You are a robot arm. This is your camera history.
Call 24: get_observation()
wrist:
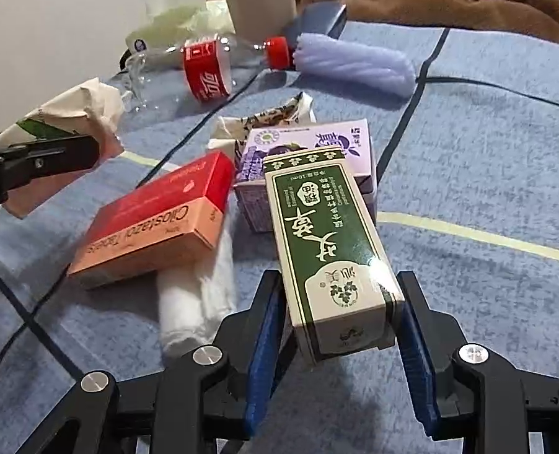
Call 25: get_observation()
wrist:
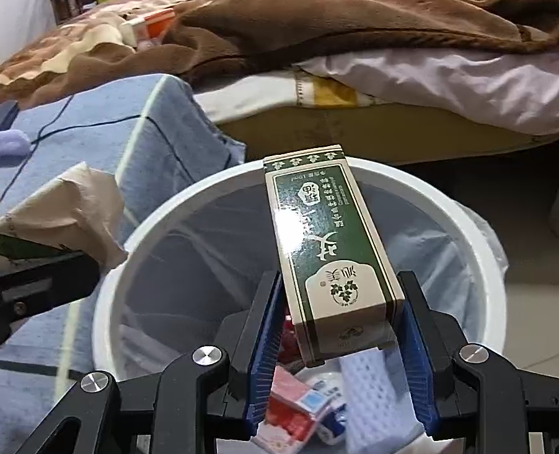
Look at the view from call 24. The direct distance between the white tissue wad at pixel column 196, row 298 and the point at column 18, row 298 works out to 16cm.
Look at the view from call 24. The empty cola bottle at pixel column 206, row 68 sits 31cm from the camera.
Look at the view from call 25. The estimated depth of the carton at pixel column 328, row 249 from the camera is 11cm.
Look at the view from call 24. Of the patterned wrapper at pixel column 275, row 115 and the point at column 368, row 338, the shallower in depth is the point at column 368, row 338.
